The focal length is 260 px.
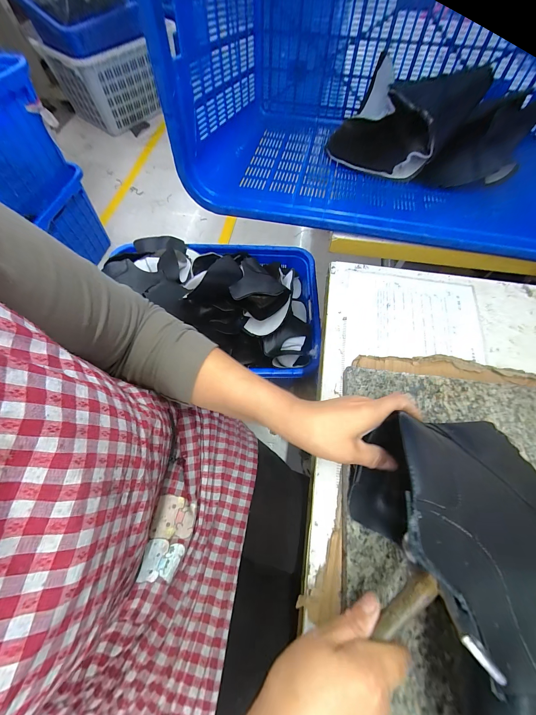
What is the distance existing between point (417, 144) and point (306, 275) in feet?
1.690

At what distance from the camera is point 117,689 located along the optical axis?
29.3cm

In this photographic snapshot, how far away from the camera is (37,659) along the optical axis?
13.9 cm

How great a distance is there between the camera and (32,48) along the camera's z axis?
64.13 inches

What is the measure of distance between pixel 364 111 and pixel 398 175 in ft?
0.630

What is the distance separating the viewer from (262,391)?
0.284 meters

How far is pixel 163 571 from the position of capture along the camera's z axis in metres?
0.323

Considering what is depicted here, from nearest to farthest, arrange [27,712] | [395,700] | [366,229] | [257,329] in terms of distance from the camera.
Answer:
[27,712]
[395,700]
[366,229]
[257,329]

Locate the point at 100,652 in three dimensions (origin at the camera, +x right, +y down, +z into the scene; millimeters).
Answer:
(-182, 320, 281)

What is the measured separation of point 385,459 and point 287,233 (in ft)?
4.703

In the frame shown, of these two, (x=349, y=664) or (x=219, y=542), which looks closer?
(x=349, y=664)

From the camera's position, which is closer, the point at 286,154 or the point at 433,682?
the point at 433,682

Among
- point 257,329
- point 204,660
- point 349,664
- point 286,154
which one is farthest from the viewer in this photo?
point 257,329

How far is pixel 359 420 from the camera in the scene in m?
0.259

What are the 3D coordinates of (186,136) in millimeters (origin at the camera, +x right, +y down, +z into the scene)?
(-144, -388, 457)

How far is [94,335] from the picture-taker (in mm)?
236

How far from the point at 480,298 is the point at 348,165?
41.2cm

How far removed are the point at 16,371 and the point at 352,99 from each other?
0.892m

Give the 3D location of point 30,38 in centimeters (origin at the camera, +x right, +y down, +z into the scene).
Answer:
(-149.2, -200.1, 163.1)

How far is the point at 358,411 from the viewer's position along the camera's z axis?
26.2 cm

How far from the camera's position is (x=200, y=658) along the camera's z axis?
1.026 feet

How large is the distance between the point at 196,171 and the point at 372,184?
1.203 ft
